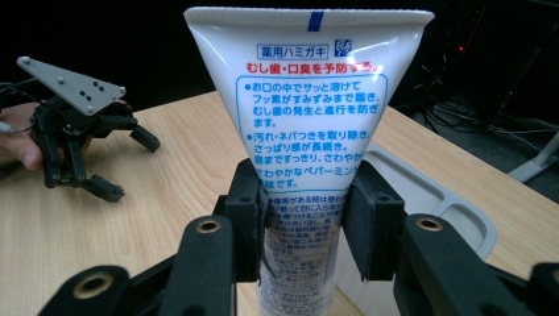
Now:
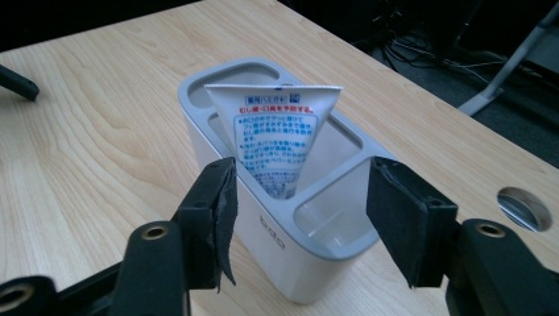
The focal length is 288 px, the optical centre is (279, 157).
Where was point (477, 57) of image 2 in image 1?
[525, 124]
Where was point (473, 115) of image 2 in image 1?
[526, 182]
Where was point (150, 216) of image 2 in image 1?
hidden
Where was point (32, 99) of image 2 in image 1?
[152, 150]
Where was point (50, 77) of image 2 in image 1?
[162, 133]
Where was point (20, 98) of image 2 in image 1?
[144, 149]
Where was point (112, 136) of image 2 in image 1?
[212, 183]
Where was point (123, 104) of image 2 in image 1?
[218, 158]
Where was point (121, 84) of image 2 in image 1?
[216, 142]
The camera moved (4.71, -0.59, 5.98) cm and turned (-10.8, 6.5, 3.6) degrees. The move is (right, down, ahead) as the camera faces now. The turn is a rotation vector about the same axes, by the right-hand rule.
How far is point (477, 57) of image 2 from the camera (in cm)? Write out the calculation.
In image 1: (525, 124)
Lens distortion: small
Without the rotation = (525, 124) rotated by (10.8, -6.5, -3.6) degrees = (478, 58)
Disparity in x = 478 − 477 = 1 px, too small to triangulate
Depth ≈ 174.3 cm
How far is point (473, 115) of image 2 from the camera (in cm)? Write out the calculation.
In image 1: (526, 182)
Lens distortion: small
Without the rotation = (526, 182) rotated by (10.8, -6.5, -3.6) degrees = (475, 114)
Disparity in x = 475 − 473 = 2 px, too small to triangulate
Depth ≈ 141.0 cm
